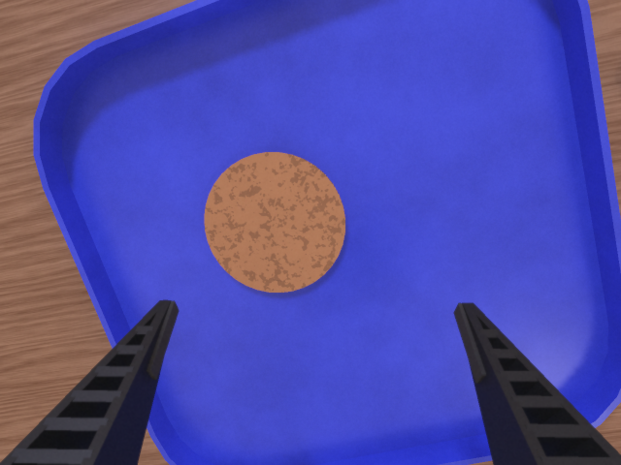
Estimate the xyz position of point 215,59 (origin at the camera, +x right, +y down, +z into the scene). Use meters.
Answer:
(-0.056, -0.102, 0.211)

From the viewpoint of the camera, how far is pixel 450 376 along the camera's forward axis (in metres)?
0.239

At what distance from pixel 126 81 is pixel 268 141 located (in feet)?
0.308

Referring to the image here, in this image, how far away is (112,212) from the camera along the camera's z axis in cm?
23.7

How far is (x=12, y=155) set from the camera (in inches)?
9.38

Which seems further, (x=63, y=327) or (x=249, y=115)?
(x=63, y=327)

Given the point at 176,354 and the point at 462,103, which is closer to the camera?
the point at 462,103

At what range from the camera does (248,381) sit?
0.833 feet

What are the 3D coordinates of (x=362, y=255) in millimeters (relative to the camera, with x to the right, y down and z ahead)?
(33, 14, 228)

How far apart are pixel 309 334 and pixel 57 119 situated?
0.689ft

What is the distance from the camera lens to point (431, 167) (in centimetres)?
21.3

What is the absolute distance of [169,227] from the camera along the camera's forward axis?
235 millimetres

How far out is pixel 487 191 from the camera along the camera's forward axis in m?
0.213

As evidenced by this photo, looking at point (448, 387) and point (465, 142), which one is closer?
point (465, 142)

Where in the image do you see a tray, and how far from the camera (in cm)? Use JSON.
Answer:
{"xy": [421, 183], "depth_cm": 21.5}

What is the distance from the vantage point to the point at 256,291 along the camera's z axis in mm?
239

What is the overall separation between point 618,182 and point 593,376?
0.406ft

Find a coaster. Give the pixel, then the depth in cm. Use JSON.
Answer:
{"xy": [275, 222], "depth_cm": 22.4}

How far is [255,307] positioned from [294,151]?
10.6 cm
